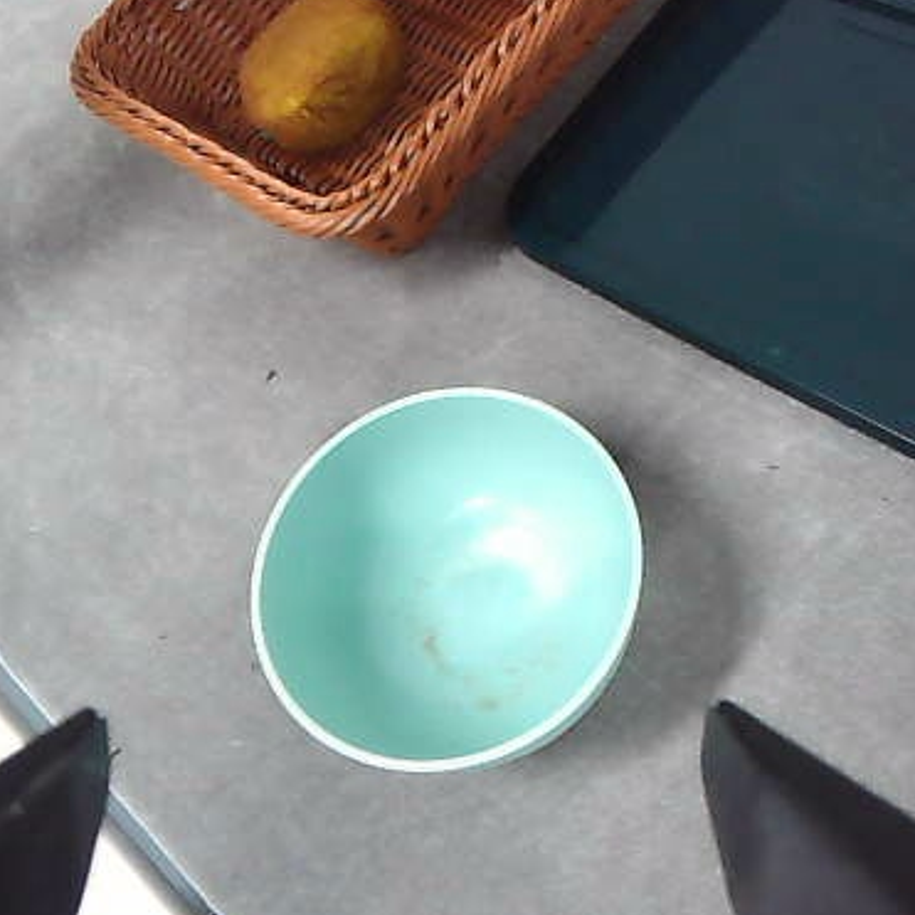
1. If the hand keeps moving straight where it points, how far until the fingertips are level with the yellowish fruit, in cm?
Approximately 36.9 centimetres
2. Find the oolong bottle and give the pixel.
I don't see the oolong bottle anywhere in the frame.
